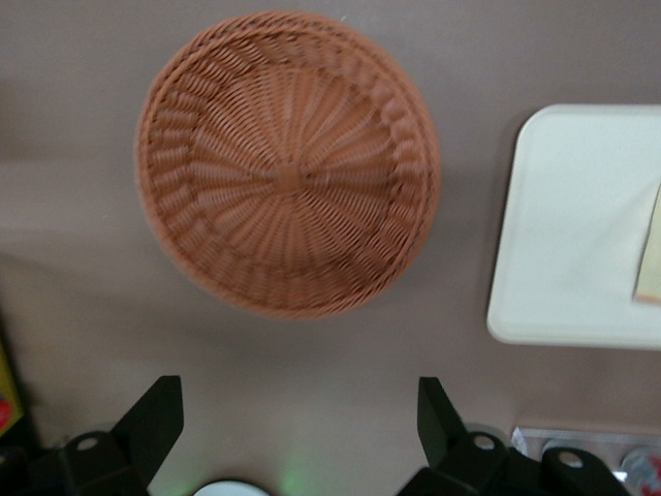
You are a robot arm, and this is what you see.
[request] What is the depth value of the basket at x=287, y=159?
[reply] roughly 414 millimetres
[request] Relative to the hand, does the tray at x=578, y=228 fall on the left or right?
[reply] right
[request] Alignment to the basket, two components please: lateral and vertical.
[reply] left by 34 millimetres; up by 106 millimetres
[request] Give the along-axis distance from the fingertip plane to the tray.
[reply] roughly 276 millimetres
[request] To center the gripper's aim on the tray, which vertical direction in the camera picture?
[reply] up
